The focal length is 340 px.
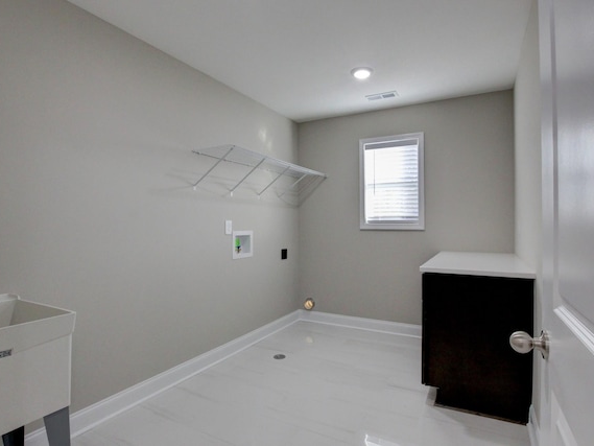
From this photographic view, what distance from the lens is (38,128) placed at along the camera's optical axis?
1.76 meters

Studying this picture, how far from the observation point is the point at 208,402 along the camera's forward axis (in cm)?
219

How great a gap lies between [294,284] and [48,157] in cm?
273

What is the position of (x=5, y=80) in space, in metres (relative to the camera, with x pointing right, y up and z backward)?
(-1.38, 0.68, -1.65)

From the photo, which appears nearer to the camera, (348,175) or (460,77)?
(460,77)

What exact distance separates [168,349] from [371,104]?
9.42ft

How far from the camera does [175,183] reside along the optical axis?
2501mm

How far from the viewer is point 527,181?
211 cm

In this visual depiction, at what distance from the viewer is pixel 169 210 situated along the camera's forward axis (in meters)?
2.45

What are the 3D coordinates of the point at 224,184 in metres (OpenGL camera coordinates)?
(-0.62, 0.34, -2.94)

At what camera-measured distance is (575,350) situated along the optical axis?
0.52 metres

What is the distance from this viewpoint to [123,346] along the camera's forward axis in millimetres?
2149

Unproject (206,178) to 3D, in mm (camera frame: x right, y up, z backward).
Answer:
(-734, 366, -2756)

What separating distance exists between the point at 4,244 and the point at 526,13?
3033 millimetres

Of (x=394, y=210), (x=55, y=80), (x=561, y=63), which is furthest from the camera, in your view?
(x=394, y=210)

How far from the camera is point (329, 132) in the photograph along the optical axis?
3.84m

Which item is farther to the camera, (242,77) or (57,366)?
(242,77)

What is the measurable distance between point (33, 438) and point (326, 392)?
1.61 meters

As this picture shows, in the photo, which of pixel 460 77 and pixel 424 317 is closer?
pixel 424 317

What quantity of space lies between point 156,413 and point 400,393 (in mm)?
1571

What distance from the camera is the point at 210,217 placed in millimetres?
2795

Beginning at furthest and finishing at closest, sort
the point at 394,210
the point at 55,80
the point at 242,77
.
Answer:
1. the point at 394,210
2. the point at 242,77
3. the point at 55,80

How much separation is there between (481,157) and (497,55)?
95 cm
